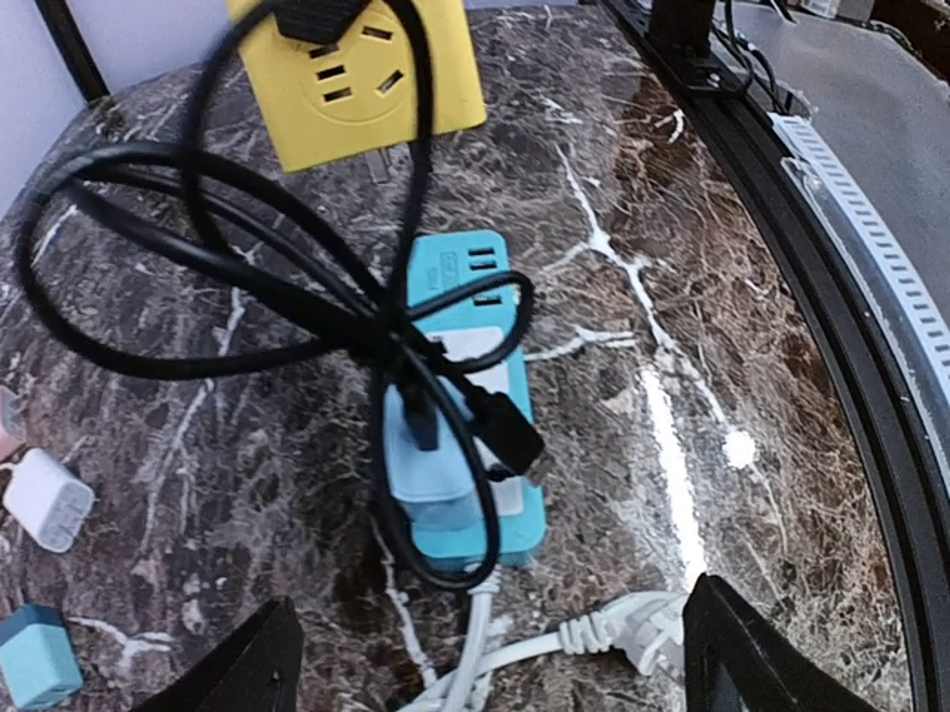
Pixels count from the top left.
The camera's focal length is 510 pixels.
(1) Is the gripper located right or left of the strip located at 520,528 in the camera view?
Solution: left
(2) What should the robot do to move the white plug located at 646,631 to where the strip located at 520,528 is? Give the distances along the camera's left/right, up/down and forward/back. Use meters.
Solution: left: 0.044 metres, up: 0.035 metres, forward: 0.022 metres
